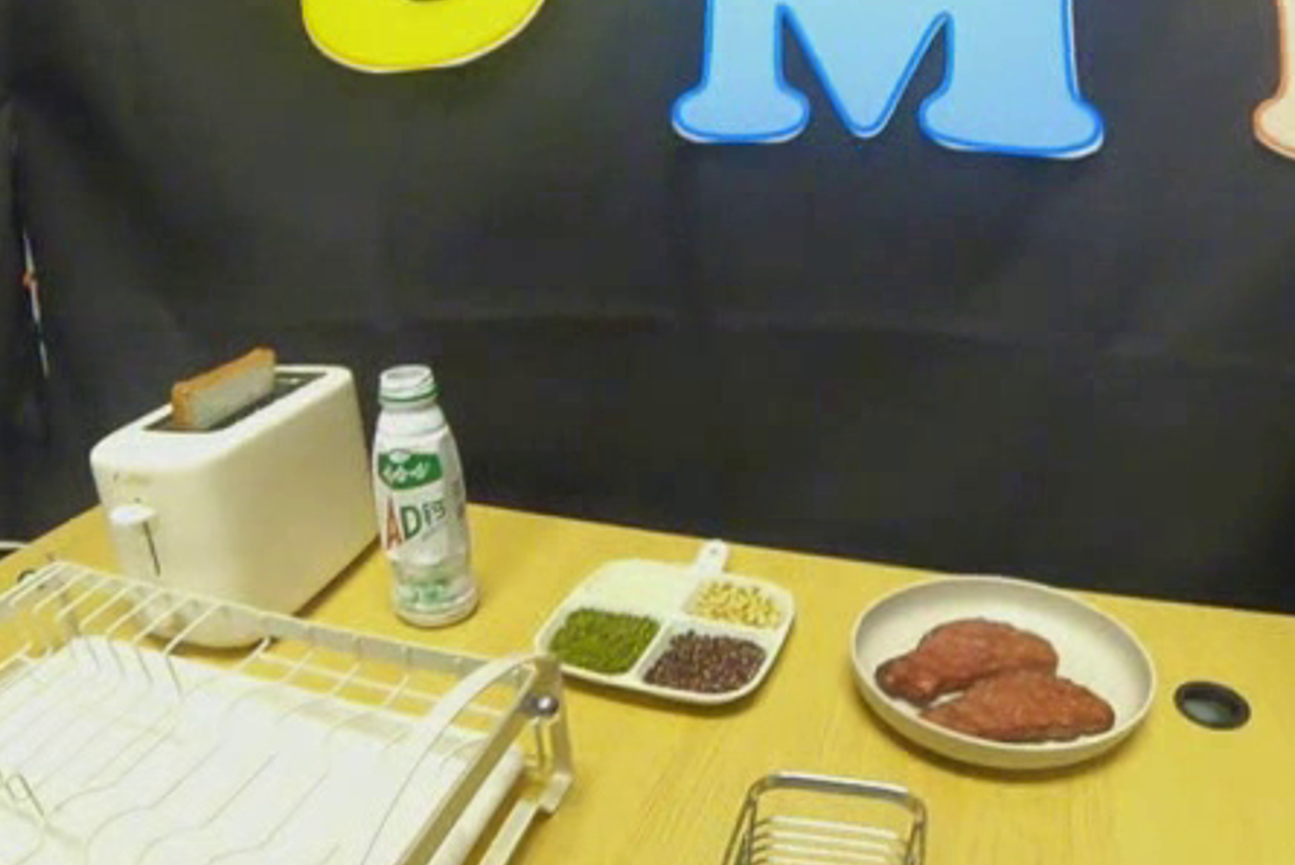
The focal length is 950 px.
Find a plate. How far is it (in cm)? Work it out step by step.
Position in the image: (641, 586)
Edges: (569, 593), (782, 643)
Apparent span = sqrt((782 - 569)^2 + (643 - 593)^2) = 219 px
Physical span ≈ 15.3 cm
Distance = focal length * physical span / apparent span = 950 * 15.3 / 219 = 66.4 cm
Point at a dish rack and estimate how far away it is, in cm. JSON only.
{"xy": [242, 805], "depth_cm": 43.9}
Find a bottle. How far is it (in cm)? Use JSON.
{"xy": [423, 476], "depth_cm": 59.1}
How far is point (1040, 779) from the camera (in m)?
0.487
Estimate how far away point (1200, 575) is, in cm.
73.9
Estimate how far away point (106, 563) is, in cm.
69.2
